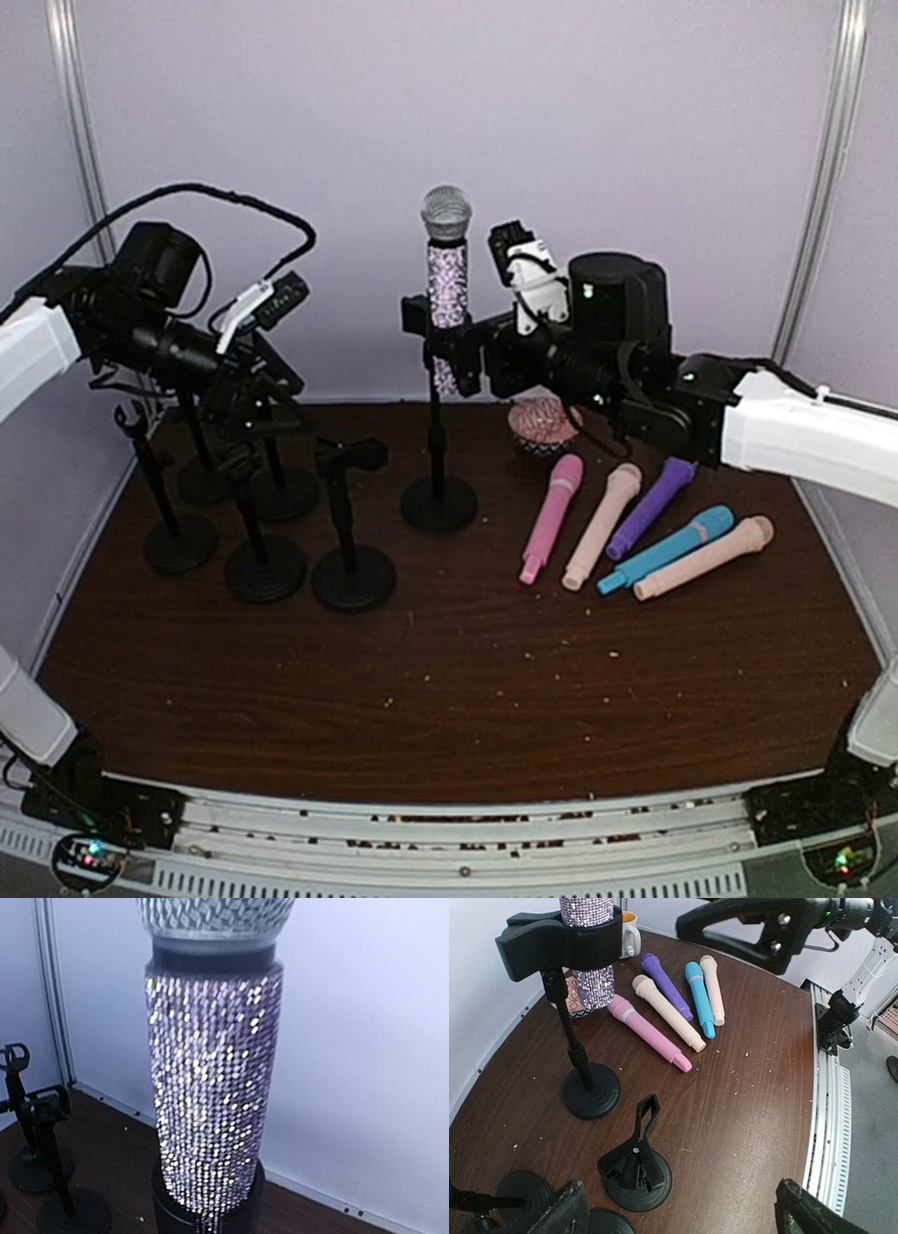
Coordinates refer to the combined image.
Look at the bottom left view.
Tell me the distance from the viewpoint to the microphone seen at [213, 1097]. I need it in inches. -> Around 4.2 in.
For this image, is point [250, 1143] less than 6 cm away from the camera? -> No.
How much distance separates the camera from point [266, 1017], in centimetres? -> Looks like 9.9 cm.
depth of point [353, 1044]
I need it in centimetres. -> Approximately 44.4 cm.
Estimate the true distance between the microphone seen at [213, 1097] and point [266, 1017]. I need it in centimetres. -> Straight line: 2.8 cm.
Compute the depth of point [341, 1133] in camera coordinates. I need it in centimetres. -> Around 50.2 cm.
